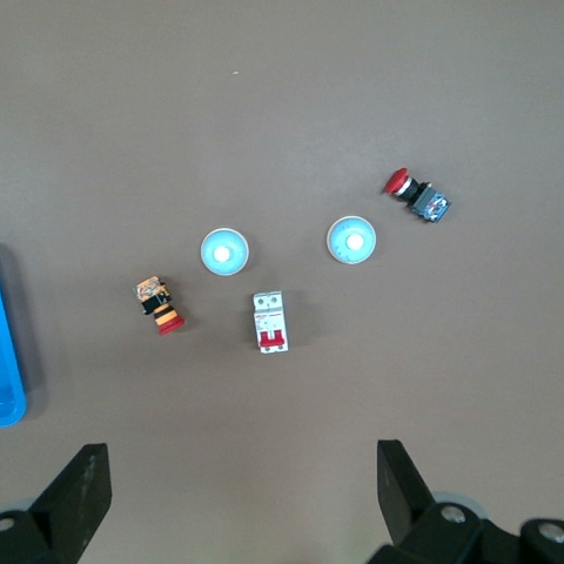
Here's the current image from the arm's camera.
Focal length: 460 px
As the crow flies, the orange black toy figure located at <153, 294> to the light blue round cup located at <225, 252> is 115 mm.
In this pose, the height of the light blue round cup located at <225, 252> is 38 mm.
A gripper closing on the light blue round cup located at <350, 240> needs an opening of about 62 mm.
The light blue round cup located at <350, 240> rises 37 mm from the table.
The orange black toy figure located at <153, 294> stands 32 mm high.
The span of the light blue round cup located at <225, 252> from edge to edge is 61 mm.
